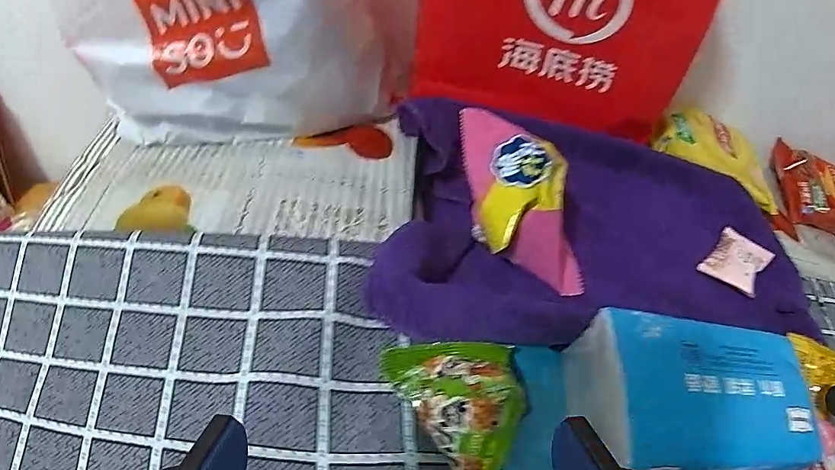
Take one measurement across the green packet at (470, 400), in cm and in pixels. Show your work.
Physical size ≈ 4.6 cm
Edge pixels: (424, 430), (513, 373)
Size in pixels = √((513 − 424)² + (430 − 373)²) = 106 px
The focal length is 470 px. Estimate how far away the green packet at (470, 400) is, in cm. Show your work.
Distance from the camera = focal length × physical size ÷ size in pixels = 470 × 4.6 ÷ 106 = 20.4 cm
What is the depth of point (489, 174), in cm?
27.0
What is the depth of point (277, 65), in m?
0.29
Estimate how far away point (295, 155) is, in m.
0.34
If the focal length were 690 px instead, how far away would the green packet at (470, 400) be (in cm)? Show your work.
Distance from the camera = focal length × physical size ÷ size in pixels = 690 × 4.6 ÷ 106 = 29.9 cm
